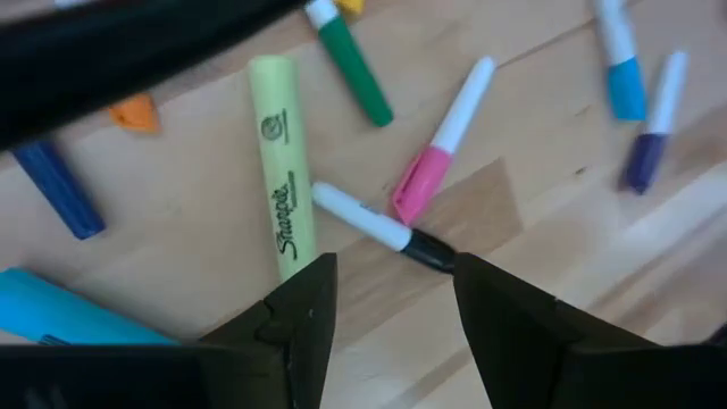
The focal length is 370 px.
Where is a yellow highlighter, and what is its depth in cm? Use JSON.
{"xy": [280, 194], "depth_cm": 14.0}
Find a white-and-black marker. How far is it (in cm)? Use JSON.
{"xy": [381, 227], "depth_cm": 16.5}
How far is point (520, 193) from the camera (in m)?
0.20
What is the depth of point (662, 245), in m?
0.26
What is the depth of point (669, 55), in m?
0.22
